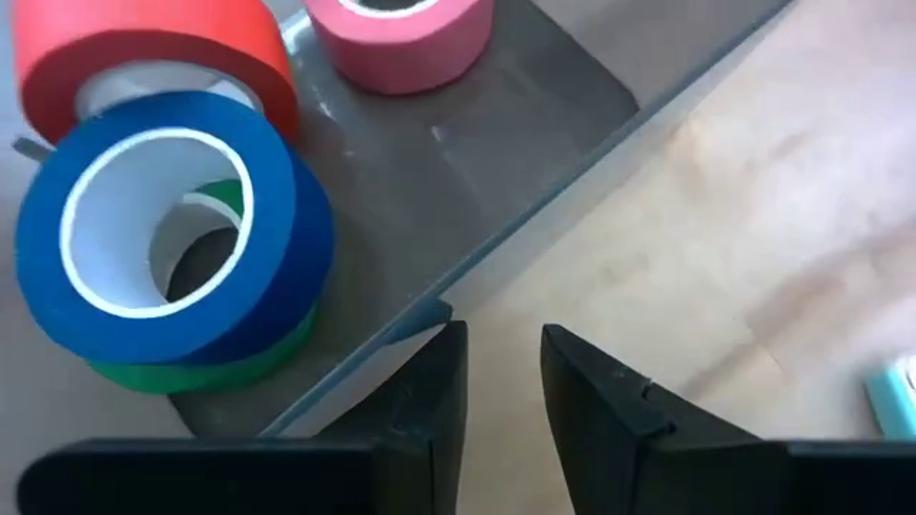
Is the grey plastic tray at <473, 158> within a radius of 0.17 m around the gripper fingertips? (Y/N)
Y.

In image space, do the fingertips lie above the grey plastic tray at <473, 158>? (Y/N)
N.

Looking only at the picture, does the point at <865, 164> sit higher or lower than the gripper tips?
Higher.

